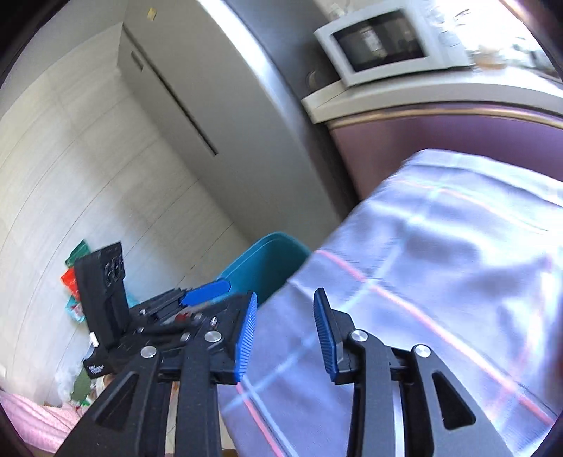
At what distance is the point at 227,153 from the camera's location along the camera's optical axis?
844 mm

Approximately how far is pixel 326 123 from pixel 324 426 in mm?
685

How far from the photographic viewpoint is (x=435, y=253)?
167mm

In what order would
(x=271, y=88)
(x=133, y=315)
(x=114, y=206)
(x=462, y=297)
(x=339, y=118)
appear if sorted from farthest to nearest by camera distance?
(x=114, y=206), (x=339, y=118), (x=271, y=88), (x=133, y=315), (x=462, y=297)

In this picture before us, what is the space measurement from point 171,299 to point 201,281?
51.85 inches

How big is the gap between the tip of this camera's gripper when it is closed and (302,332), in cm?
7.9

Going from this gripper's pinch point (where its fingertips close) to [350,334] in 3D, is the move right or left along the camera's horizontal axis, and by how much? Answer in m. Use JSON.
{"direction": "right", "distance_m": 0.025}

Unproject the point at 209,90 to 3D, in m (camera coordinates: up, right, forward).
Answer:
(0.524, -0.252, 0.576)

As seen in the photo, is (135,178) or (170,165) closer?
(135,178)

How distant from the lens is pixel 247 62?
16.40 inches

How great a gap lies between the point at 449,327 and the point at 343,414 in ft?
0.34

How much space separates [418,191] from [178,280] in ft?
4.74

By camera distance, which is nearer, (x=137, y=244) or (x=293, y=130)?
(x=293, y=130)

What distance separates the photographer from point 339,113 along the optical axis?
0.51 meters

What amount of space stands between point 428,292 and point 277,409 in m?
0.16

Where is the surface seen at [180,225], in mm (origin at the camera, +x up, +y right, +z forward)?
(112, -664, 1288)

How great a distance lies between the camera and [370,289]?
187 millimetres

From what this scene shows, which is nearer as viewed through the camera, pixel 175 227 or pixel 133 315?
pixel 133 315

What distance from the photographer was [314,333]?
0.18 m

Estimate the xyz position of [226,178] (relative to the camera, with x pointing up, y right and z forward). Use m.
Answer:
(0.330, -0.289, 1.035)

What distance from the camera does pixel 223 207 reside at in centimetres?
139.9

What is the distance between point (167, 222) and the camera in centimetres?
123.1

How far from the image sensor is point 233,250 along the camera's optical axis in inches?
61.66

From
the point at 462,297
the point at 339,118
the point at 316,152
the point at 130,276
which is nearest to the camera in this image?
the point at 462,297

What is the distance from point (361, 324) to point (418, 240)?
0.335ft

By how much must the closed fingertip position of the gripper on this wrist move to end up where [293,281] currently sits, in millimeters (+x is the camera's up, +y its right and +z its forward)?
(-7, 10, 111)

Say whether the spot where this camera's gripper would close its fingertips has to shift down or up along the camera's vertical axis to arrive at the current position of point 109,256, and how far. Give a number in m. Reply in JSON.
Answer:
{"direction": "up", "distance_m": 0.026}
